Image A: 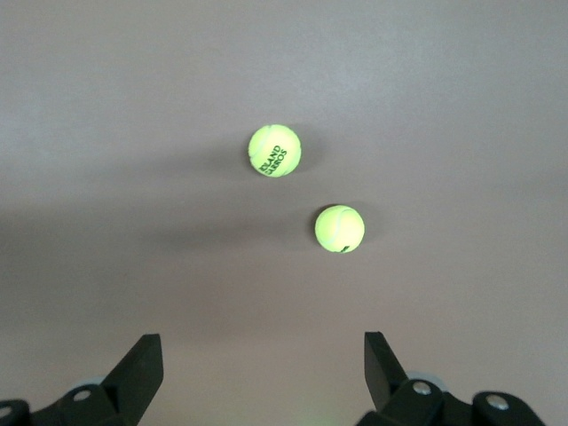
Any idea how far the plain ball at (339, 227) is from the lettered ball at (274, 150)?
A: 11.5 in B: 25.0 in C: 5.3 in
C
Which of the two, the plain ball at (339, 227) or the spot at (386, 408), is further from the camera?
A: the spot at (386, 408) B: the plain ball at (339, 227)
B
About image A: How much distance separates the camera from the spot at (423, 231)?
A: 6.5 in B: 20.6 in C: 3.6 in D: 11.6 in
B
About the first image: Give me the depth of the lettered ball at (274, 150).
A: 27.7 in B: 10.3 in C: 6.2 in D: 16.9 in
D
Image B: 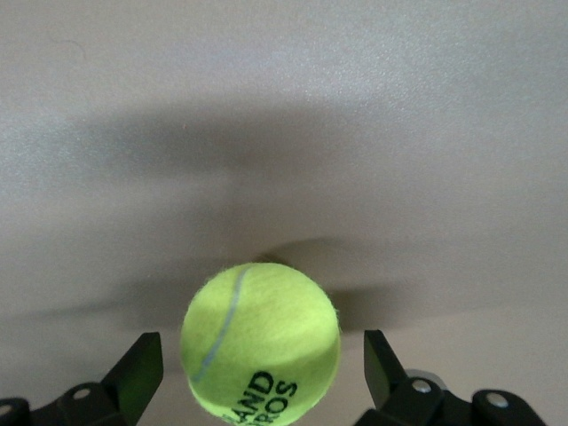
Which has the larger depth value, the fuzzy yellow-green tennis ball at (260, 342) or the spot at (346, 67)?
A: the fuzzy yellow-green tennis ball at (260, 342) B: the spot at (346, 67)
B
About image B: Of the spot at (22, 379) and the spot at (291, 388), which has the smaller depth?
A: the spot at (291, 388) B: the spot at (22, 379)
A
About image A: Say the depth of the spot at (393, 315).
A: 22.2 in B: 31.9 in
A
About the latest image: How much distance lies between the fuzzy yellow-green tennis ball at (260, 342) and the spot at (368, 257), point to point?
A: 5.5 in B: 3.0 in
B
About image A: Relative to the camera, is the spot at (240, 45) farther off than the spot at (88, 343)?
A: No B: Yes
A
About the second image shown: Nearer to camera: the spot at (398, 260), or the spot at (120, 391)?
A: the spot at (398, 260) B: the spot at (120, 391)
B
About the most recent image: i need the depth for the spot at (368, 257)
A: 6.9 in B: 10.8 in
A
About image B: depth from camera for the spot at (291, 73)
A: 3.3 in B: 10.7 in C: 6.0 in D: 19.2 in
C
